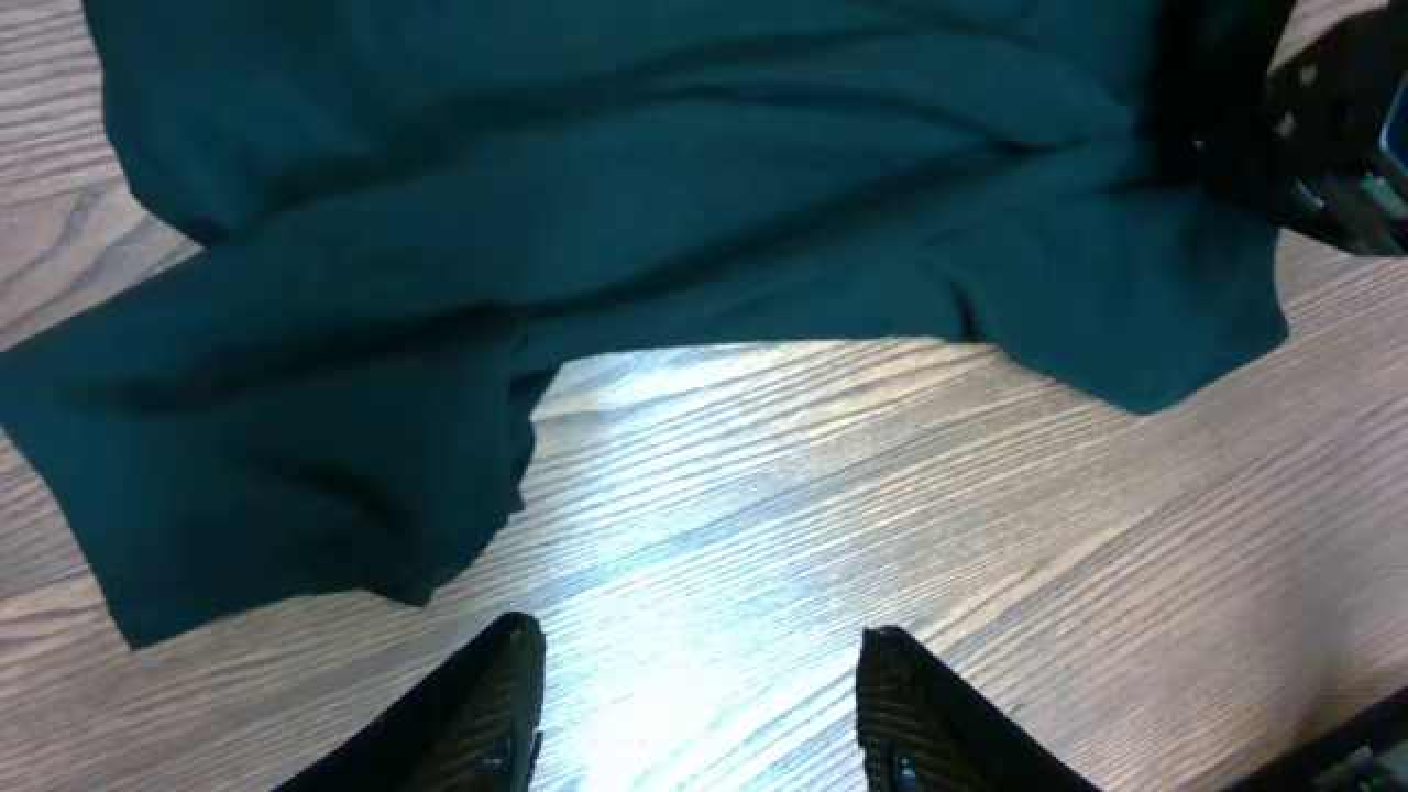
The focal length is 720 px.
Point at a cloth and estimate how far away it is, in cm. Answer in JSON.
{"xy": [496, 188], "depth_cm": 26.0}
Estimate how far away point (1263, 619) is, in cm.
42.3
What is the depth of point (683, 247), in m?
0.286
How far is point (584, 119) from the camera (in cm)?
26.7
